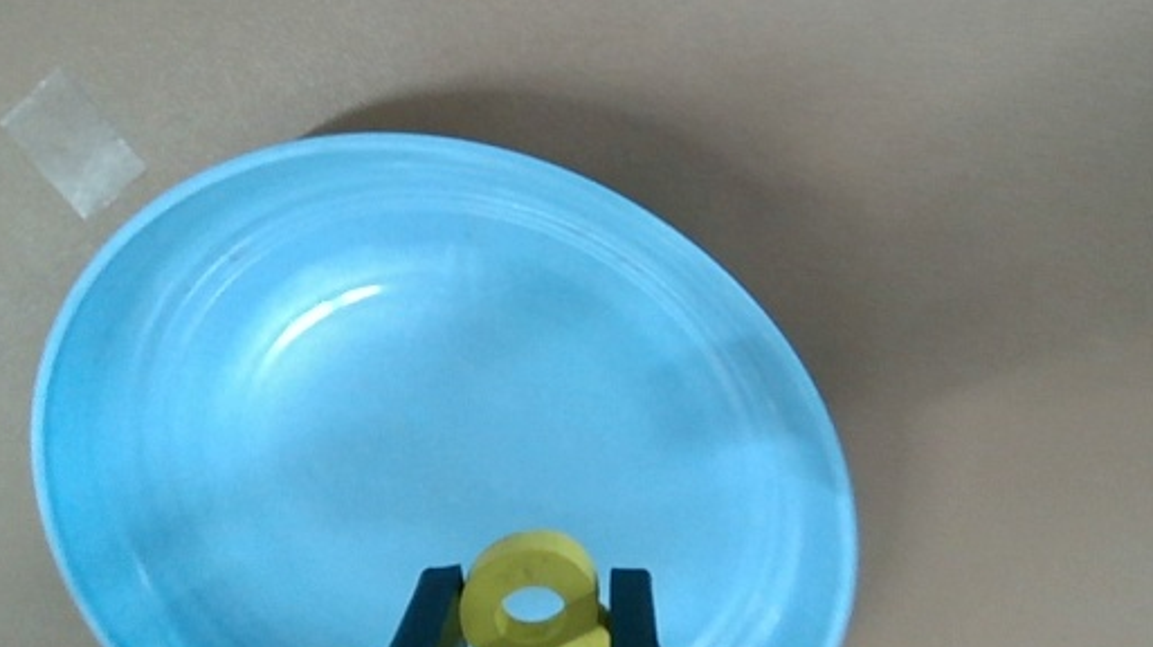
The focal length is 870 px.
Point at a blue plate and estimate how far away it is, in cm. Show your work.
Location: (362, 358)
Opposite edges: (35, 435), (824, 410)
Apparent span = sqrt((824 - 35)^2 + (435 - 410)^2) = 789 px
Actual span ≈ 18.1 cm
Depth = focal length * actual span / apparent span = 870 * 18.1 / 789 = 20.0 cm
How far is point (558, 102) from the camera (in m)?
0.190
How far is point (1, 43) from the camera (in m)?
0.200
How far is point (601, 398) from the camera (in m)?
0.206
